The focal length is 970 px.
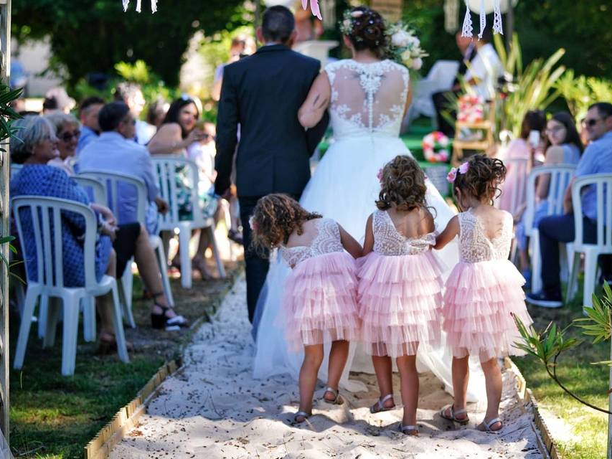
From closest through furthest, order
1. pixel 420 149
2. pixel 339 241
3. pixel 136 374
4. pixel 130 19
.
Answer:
pixel 339 241
pixel 136 374
pixel 420 149
pixel 130 19

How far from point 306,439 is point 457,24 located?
13.5 meters

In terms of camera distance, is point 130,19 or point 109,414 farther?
point 130,19

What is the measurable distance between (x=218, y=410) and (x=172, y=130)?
3806 mm

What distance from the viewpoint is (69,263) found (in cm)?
560

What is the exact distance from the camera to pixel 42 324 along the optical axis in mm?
6290

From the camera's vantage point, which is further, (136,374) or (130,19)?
(130,19)

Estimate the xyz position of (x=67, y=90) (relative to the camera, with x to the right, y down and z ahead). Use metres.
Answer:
(-4.20, -2.46, 17.08)

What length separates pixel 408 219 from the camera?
449cm

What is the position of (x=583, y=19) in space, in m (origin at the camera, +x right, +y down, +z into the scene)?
(3.54, -2.69, 12.28)

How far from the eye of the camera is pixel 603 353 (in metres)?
5.98

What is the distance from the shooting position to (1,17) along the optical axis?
383 centimetres

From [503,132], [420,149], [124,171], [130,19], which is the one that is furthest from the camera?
[130,19]

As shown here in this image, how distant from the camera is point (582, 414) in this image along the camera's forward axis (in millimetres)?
4735

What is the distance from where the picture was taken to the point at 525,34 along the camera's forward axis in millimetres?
17081

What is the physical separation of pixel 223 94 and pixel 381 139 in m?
0.98

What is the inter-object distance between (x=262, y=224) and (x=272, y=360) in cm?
114

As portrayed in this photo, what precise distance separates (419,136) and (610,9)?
415cm

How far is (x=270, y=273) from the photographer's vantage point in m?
5.57

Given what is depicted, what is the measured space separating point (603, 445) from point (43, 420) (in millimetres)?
2591

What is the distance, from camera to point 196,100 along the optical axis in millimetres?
9302

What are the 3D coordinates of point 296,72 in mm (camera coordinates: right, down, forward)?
(-54, -912, 5618)

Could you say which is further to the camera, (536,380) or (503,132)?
(503,132)
